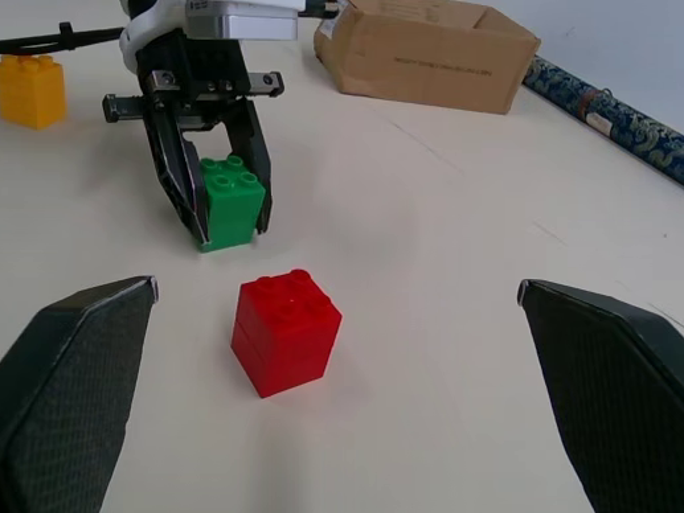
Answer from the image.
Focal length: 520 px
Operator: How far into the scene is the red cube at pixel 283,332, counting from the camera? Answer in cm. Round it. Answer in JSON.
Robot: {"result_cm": 19}
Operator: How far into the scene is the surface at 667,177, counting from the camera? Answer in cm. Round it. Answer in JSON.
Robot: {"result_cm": 55}
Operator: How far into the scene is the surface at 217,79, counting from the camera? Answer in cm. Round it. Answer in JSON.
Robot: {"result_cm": 27}
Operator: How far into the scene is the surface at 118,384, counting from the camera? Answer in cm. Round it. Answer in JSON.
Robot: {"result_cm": 8}
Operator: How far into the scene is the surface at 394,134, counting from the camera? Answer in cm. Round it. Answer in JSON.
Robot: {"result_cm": 48}
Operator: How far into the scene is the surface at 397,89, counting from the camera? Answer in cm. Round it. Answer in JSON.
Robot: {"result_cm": 54}
